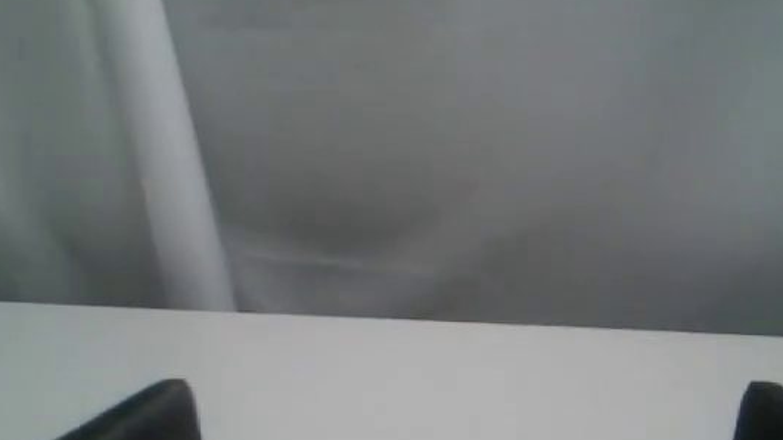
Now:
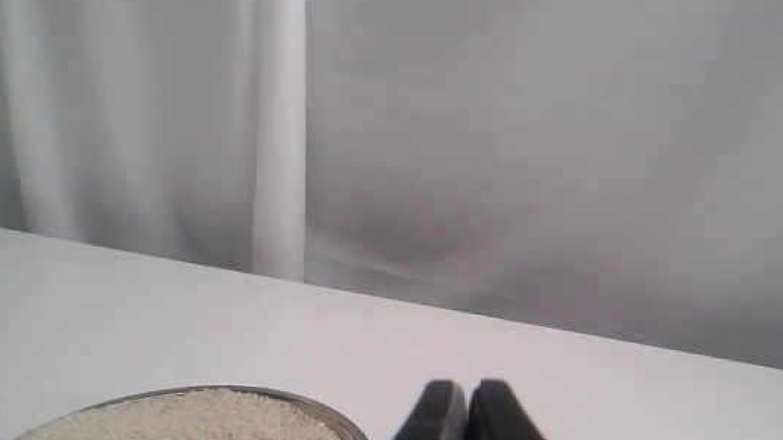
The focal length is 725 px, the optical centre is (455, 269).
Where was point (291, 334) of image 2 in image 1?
[219, 402]
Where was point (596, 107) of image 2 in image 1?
[557, 29]
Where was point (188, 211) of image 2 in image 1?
[71, 231]
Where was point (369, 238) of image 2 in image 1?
[301, 229]
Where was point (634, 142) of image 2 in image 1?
[612, 68]
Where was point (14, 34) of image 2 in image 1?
out of view
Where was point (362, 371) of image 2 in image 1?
out of view
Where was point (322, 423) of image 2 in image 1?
out of view
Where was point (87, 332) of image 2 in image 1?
out of view
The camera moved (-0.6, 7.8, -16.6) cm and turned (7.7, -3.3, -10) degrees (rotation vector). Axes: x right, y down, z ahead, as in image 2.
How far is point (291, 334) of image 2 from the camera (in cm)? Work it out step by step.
Same point in image 1: (219, 402)
Lens distortion: small
Without the rotation = (219, 402) rotated by (-7.7, 3.3, 10) degrees = (230, 461)
Disparity in y = 461 − 334 = 127 px
Pixels from centre = 461 − 269 = 192 px
Depth = (focal length × move down − pixels from centre × move ahead) ÷ disparity = (725 × 7.8 − 192 × (-16.6)) ÷ 127 = (5655 − (-3187.2)) ÷ 127 = 8842.2 ÷ 127 = 69.6 cm
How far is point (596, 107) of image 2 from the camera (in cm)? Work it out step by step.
Same point in image 1: (557, 29)
Lens distortion: small
Without the rotation = (557, 29) rotated by (-7.7, 3.3, 10) degrees = (627, 155)
Disparity in y = 155 − 107 = 48 px
Pixels from centre = 155 − 269 = -114 px
Depth = (focal length × move down − pixels from centre × move ahead) ÷ disparity = (725 × 7.8 − (-114) × (-16.6)) ÷ 48 = (5655 − 1892.4) ÷ 48 = 3762.6 ÷ 48 = 78.4 cm
